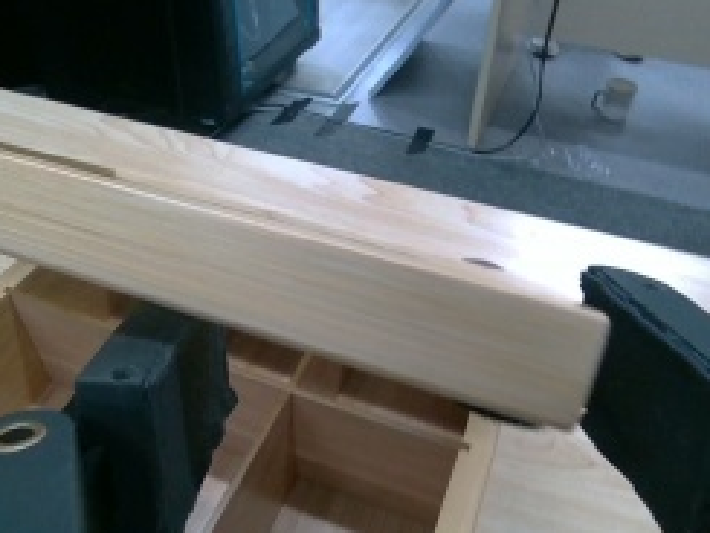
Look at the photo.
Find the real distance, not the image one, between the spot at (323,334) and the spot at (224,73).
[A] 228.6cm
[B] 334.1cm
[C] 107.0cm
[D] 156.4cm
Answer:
[D]
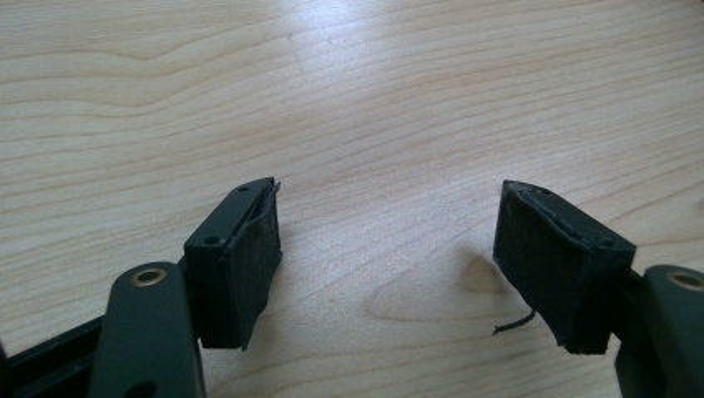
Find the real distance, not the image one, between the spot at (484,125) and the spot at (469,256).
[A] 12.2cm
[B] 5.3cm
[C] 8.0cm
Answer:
[B]
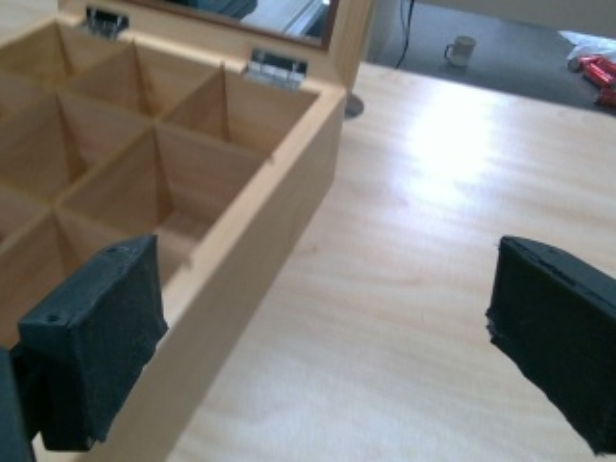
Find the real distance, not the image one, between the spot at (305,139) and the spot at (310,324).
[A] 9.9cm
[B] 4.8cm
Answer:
[A]
